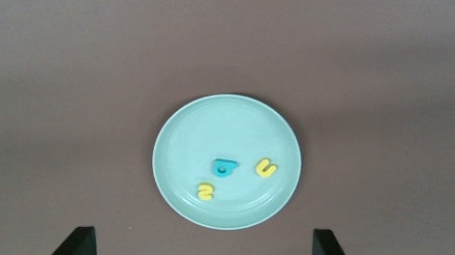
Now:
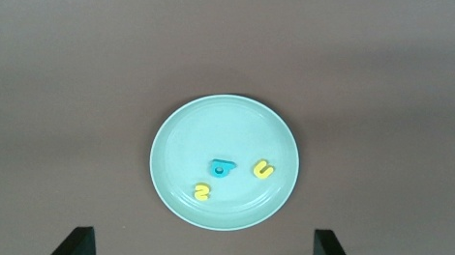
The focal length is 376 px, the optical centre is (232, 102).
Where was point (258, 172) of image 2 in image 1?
[261, 171]
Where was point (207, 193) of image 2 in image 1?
[211, 193]
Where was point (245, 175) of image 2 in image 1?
[248, 174]
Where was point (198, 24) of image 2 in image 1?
[196, 25]
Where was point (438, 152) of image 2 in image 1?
[443, 146]
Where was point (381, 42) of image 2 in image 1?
[381, 37]
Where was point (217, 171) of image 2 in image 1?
[220, 170]
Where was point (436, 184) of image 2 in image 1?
[442, 179]
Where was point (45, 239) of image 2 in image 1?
[54, 241]
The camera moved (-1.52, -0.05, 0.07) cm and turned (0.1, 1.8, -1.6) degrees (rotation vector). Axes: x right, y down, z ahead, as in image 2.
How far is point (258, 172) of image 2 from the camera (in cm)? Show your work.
Same point in image 1: (261, 171)
Lens distortion: small
With the camera's turn undone = (261, 171) rotated by (-0.1, -1.8, 1.6) degrees = (247, 172)
Shift in x = 247 - 258 = -11 px
Pixels from centre = 247 - 232 = 15 px
Depth = (focal length * move right - pixels from centre * move ahead) / shift = (376 * (-1.52) - 15 * 0.07) / (-11) = (-571.52 - 1.05) / (-11) = -572.57 / (-11) = 52.1 cm
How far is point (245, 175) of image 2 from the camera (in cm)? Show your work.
Same point in image 1: (248, 174)
Lens distortion: small
With the camera's turn undone = (248, 174) rotated by (-0.1, -1.8, 1.6) degrees = (234, 175)
Shift in x = 234 - 245 = -11 px
Pixels from centre = 234 - 232 = 2 px
Depth = (focal length * move right - pixels from centre * move ahead) / shift = (376 * (-1.52) - 2 * 0.07) / (-11) = (-571.52 - 0.14) / (-11) = -571.66 / (-11) = 52.0 cm
